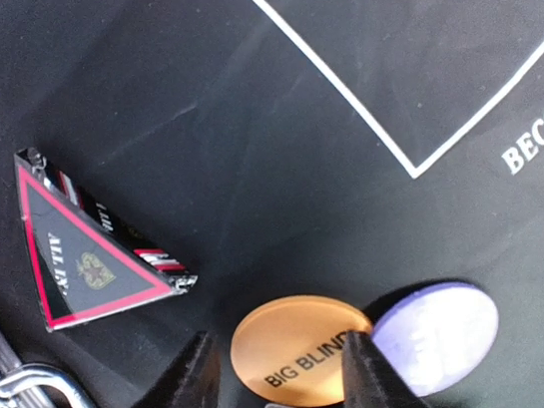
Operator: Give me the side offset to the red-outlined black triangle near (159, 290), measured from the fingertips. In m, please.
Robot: left 0.034 metres
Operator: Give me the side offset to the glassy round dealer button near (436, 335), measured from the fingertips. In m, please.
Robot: right 0.047 metres
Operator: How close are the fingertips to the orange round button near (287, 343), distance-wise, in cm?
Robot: approximately 0.3 centimetres
